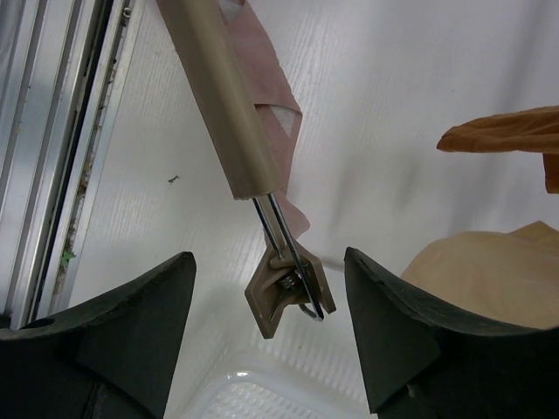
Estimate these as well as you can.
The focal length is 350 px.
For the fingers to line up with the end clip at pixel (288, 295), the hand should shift 0.8 centimetres to the right.
